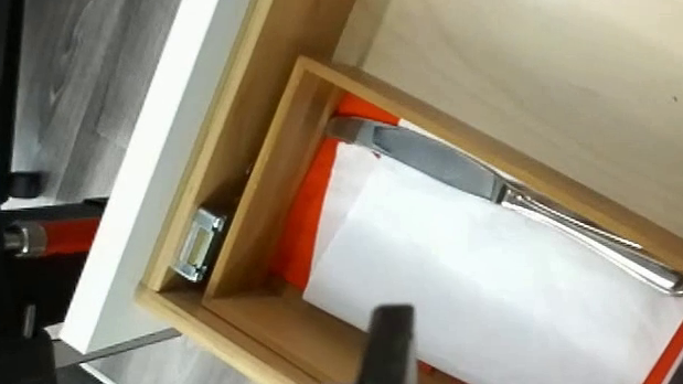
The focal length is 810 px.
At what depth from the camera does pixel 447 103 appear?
0.472 metres

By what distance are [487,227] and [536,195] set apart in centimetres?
3.5

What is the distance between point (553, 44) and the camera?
441 millimetres

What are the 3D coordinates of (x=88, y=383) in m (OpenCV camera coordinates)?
(-0.468, 0.365, 1.613)

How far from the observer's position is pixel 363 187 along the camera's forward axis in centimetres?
47.8

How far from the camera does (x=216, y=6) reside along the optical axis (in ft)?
1.372

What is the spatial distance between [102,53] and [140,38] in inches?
3.35

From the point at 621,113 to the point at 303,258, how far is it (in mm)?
205

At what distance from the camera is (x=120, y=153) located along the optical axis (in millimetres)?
1567

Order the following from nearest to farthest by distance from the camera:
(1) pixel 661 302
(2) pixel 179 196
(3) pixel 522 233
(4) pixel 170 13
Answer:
(1) pixel 661 302
(3) pixel 522 233
(2) pixel 179 196
(4) pixel 170 13

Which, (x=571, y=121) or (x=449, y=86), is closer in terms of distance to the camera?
(x=571, y=121)

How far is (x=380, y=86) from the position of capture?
0.457 m

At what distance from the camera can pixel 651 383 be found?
0.402 m

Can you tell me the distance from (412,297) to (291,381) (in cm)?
8.3

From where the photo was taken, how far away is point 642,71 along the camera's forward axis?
1.375ft

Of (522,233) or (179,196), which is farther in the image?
(179,196)

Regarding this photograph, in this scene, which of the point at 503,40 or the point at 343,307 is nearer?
the point at 503,40

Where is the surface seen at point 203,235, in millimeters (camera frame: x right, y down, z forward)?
(-74, 25, 464)

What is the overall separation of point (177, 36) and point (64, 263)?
0.181 metres

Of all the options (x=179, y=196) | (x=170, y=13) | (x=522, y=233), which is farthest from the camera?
(x=170, y=13)

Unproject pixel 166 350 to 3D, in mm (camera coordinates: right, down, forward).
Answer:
(-307, 285, 1508)

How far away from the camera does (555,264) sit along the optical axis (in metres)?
0.424

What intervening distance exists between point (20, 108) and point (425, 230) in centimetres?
135.6
